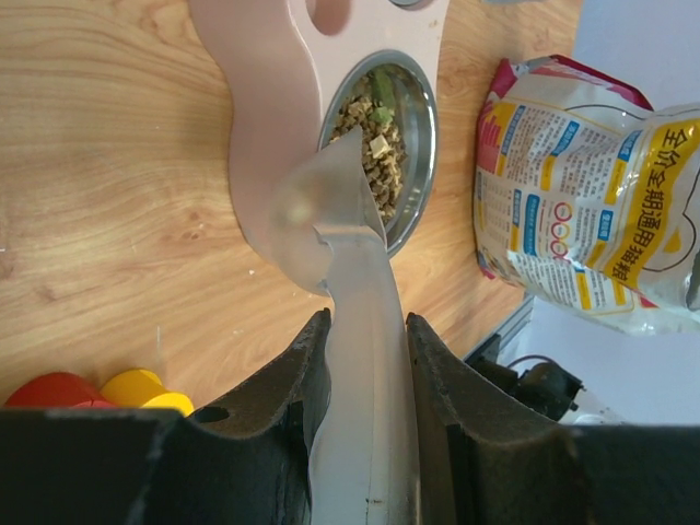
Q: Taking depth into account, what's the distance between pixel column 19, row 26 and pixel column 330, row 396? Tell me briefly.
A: About 7.0in apart.
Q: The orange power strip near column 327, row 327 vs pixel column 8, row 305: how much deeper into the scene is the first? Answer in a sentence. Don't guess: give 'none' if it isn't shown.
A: none
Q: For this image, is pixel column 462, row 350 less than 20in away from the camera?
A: No
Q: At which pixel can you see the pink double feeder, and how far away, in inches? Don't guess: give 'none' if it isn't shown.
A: column 264, row 131, 10.0in
